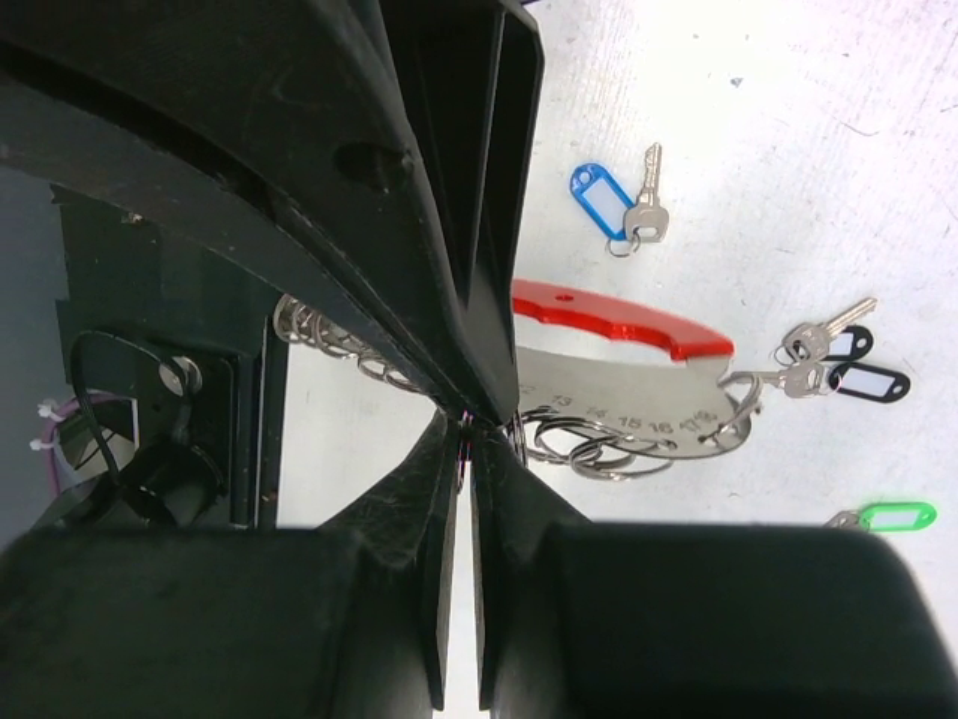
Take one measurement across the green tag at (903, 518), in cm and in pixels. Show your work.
Physical span: about 5.0 cm
Edges: (858, 518), (936, 518)
Span in pixels = 936 - 858 = 78 px
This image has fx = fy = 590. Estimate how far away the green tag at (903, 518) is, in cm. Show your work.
Distance = focal length * physical span / span in pixels = 590 * 5.0 / 78 = 37.8 cm
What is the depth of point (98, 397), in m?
0.42
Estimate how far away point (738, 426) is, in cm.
13.5
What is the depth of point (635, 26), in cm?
29.4
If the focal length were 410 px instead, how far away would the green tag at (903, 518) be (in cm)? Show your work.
Distance = focal length * physical span / span in pixels = 410 * 5.0 / 78 = 26.3 cm
